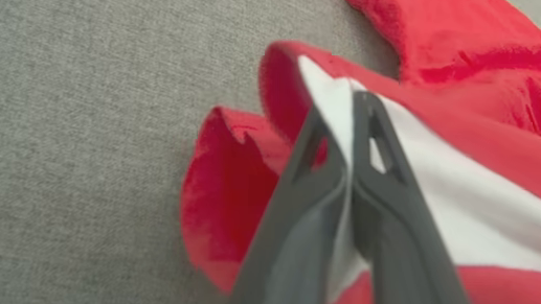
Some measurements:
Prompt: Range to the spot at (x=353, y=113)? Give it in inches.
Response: 3.7 inches or so.

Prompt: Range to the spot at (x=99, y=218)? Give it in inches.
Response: 6.6 inches or so.

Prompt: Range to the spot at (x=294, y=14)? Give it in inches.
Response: 9.4 inches or so.

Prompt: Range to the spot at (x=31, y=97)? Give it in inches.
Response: 6.5 inches or so.

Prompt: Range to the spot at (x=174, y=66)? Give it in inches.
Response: 7.7 inches or so.

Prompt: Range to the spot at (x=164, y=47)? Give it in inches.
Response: 7.7 inches or so.

